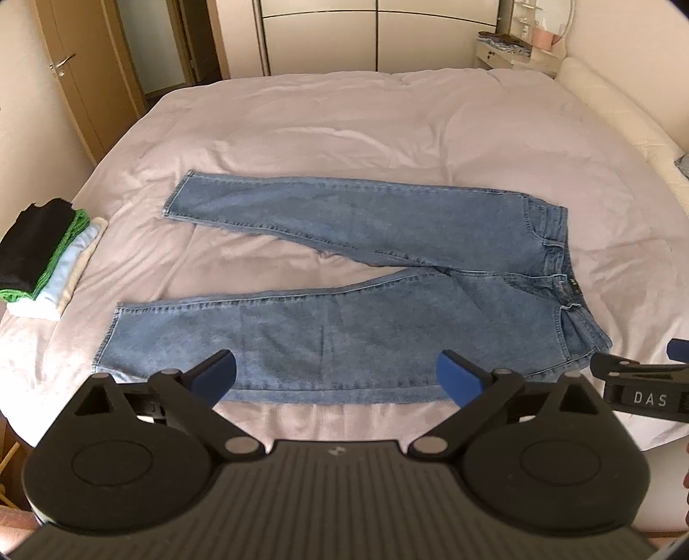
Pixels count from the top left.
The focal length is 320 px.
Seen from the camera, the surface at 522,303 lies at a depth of 500 millimetres.
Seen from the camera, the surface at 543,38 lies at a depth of 1250 millimetres.
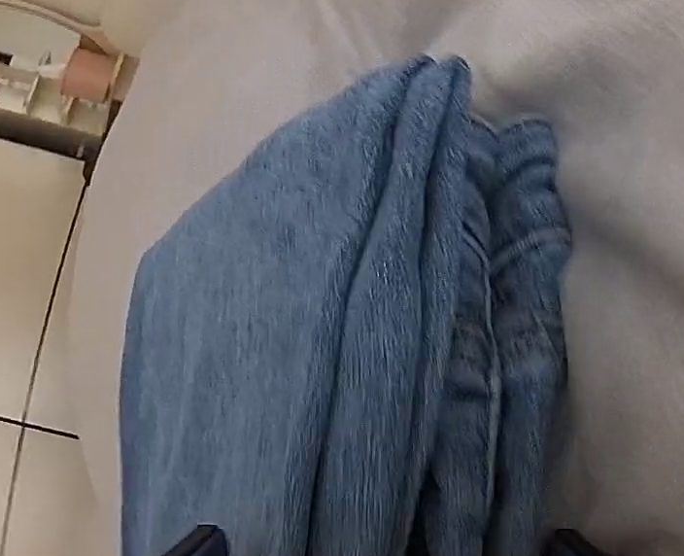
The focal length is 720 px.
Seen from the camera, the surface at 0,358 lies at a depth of 2169 millimetres.
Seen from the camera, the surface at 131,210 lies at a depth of 631 millimetres.
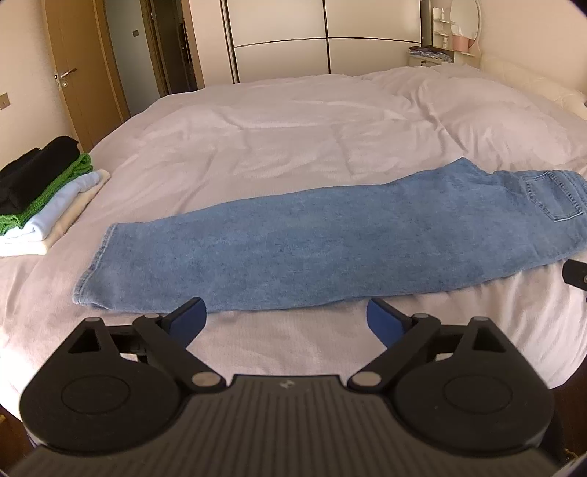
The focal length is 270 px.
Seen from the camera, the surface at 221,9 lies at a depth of 1625 millimetres.
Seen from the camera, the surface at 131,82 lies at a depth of 2695 millimetres.
